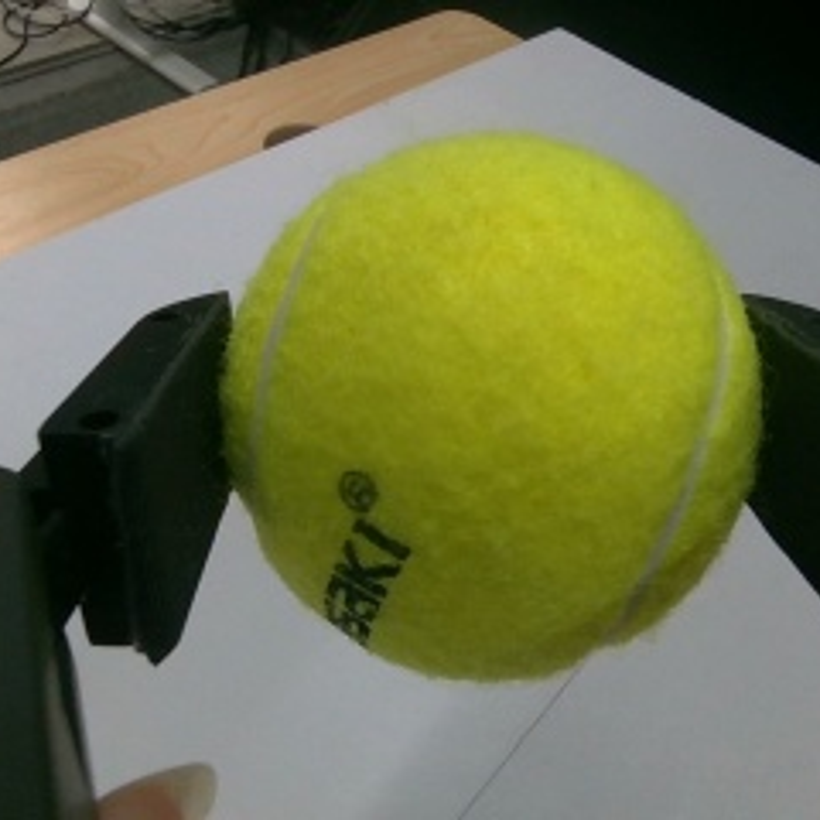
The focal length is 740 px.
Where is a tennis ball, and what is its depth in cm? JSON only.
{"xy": [490, 384], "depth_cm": 6.1}
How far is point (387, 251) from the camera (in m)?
0.064
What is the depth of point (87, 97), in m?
1.689
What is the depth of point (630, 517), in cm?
6.5
